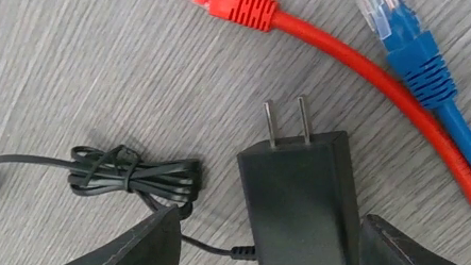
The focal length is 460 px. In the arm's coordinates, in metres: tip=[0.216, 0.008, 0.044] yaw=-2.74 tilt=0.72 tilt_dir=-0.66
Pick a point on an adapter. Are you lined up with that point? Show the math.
Adapter: pixel (295, 167)
Where the gripper would land, going straight down: (275, 214)
Offset right in the picture ≈ 0.006 m
Offset up in the picture ≈ 0.017 m
Picture right, in the arm's axes = (cos(yaw), sin(yaw)) = (cos(-2.74), sin(-2.74)) = (-0.920, -0.391)
Picture up, in the arm's axes = (-sin(yaw), cos(yaw)) = (0.391, -0.920)
Move = offset right · picture right + offset up · picture up = 0.006 · (-0.920, -0.391) + 0.017 · (0.391, -0.920) = (0.001, -0.018) m
Goal = tip + move = (0.216, 0.008) + (0.001, -0.018) = (0.217, -0.010) m
Distance to move = √(0.001² + (-0.018)²) = 0.018 m
Lined up (within 0.02 m)? 0.018 < 0.02, so yes
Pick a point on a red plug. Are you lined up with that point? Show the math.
Red plug: pixel (238, 4)
Where the gripper would land, going straight down: (275, 214)
Offset right in the picture ≈ -0.020 m
Offset up in the picture ≈ 0.069 m
Picture right, in the arm's axes = (cos(yaw), sin(yaw)) = (cos(-2.74), sin(-2.74)) = (-0.920, -0.391)
Picture up, in the arm's axes = (-sin(yaw), cos(yaw)) = (0.391, -0.920)
Move = offset right · picture right + offset up · picture up = -0.020 · (-0.920, -0.391) + 0.069 · (0.391, -0.920) = (0.045, -0.056) m
Goal = tip + move = (0.216, 0.008) + (0.045, -0.056) = (0.261, -0.048) m
Distance to move = √(0.045² + (-0.056)²) = 0.072 m
Lined up (within 0.02 m)? 0.072 ≥ 0.02, so no
